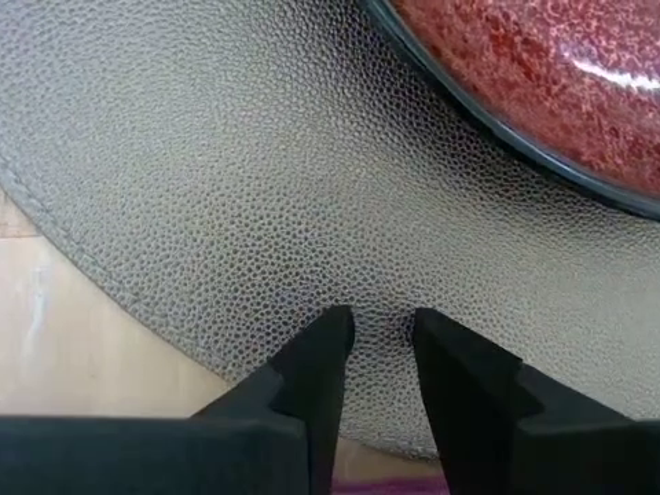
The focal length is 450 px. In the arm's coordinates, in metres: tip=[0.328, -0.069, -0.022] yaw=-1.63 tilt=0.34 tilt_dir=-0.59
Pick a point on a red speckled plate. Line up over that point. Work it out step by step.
Red speckled plate: pixel (623, 88)
Where the gripper would land: (383, 329)
Error right in the picture: about 0.059 m
Error up in the picture: about 0.060 m
Picture right, in the arm's axes = (cos(yaw), sin(yaw)) = (cos(-1.63), sin(-1.63)) = (-0.059, -0.998)
Picture up, in the arm's axes = (-sin(yaw), cos(yaw)) = (0.998, -0.059)
Move = error right * picture right + error up * picture up = 0.059 * (-0.059, -0.998) + 0.060 * (0.998, -0.059) = (0.056, -0.062) m
New position = tip + move = (0.328, -0.069) + (0.056, -0.062) = (0.384, -0.131) m
Distance to move = sqrt(0.056^2 + (-0.062)^2) = 0.084 m
Lined up to begin with (within 0.02 m)? 0.084 >= 0.02, so no
